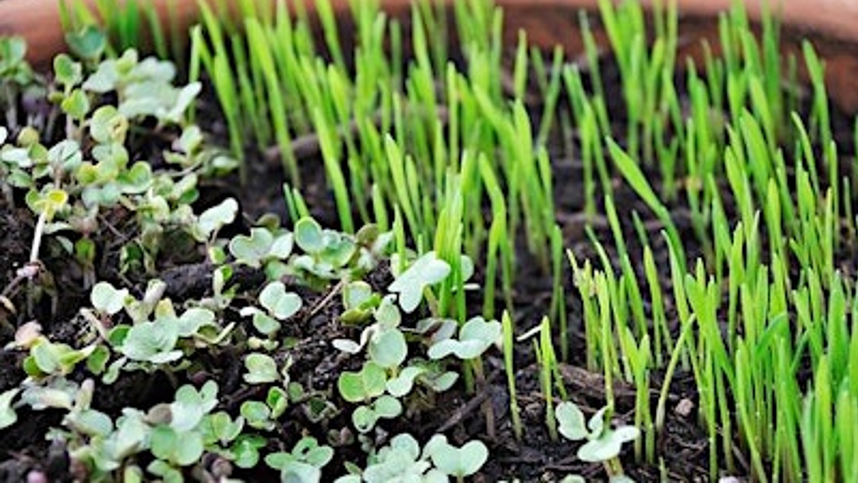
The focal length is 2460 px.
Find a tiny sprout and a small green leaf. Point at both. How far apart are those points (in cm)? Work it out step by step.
Tiny sprout: pixel (595, 434), depth ≈ 59.2 cm
Small green leaf: pixel (419, 280), depth ≈ 61.3 cm
Difference in the image plane ≈ 5.7 cm
Depth difference = 61.3 - 59.2 = 2.1 cm
Straight-line distance = √(difference in the image plane² + depth difference²) = √(5.7² + 2.1²) = 6.1 cm
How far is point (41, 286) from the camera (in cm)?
64.5
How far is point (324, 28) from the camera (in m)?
0.801
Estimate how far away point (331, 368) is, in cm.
62.1
